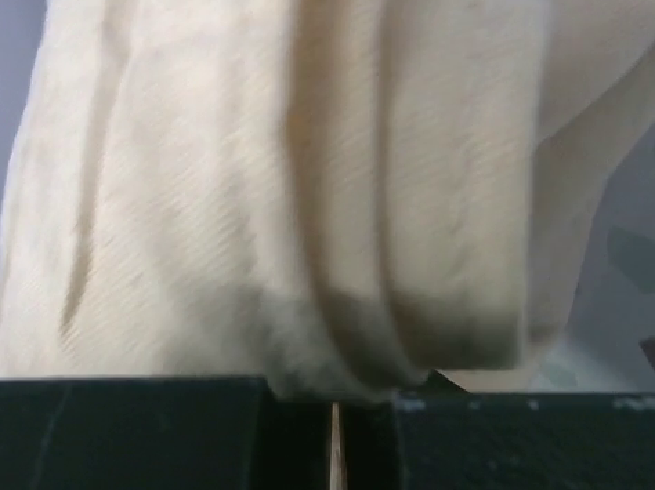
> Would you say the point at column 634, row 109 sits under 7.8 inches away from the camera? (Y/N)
Y
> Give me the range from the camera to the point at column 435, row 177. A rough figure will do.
About 3 inches.
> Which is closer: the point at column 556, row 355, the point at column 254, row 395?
I'd say the point at column 254, row 395.
